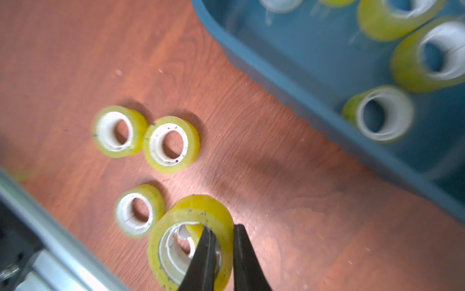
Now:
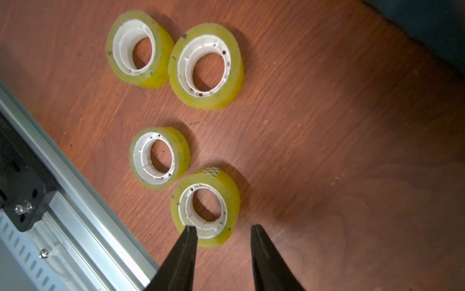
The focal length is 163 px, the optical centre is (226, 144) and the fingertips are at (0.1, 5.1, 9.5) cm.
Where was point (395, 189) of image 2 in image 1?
[304, 214]
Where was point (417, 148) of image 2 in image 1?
[311, 186]
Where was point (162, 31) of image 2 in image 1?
[137, 118]
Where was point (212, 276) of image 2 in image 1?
out of view
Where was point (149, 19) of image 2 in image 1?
[127, 112]
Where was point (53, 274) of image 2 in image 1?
out of view
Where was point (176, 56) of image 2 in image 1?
[148, 138]
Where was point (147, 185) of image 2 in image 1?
[130, 235]
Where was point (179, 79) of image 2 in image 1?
[152, 153]
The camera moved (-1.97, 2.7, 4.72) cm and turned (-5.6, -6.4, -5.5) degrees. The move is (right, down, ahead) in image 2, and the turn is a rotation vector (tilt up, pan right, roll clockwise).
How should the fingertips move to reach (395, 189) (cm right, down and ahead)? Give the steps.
Match in image 1: (304, 214)
Lens distortion: small
Corrected for the turn = (304, 214) rotated by (5.6, 6.4, 5.5) degrees = (317, 207)
Parallax in x = 317 − 395 = -78 px
Pixels from centre = 317 − 226 = 91 px
Depth = (focal length × move right − pixels from centre × move ahead) / parallax = (163 × (-1.97) − 91 × 4.72) / (-78) = (-321.11 − 429.52) / (-78) = -750.63 / (-78) = 9.6 cm
Right of the camera ≈ 10.0 cm
Down from the camera ≈ 2.5 cm
Offset = (right, down, depth) − fingertips = (10.0, 2.5, 9.6) − (0.1, 5.1, 9.5) = (9.9, -2.6, 0.1) cm
Would the fingertips close on that exact spot? no
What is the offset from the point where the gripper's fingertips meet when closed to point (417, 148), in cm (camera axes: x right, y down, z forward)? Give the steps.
Match in image 1: (311, 186)
Lens distortion: small
Corrected for the turn = (311, 186) rotated by (5.6, 6.4, 5.5) degrees = (329, 181)
Parallax in x = 329 − 417 = -88 px
Pixels from centre = 329 − 226 = 103 px
Depth = (focal length × move right − pixels from centre × move ahead) / parallax = (163 × (-1.97) − 103 × 4.72) / (-88) = (-321.11 − 486.16) / (-88) = -807.27 / (-88) = 9.2 cm
Right of the camera = (x − centre x) × depth / focal length = (417 − 226) × 9.2 / 163 = 10.8 cm
Down from the camera = (y − centre y) × depth / focal length = (148 − 144) × 9.2 / 163 = 0.2 cm
Offset = (right, down, depth) − fingertips = (10.8, 0.2, 9.2) − (0.1, 5.1, 9.5) = (10.7, -4.9, -0.3) cm
Would the fingertips close on that exact spot? no
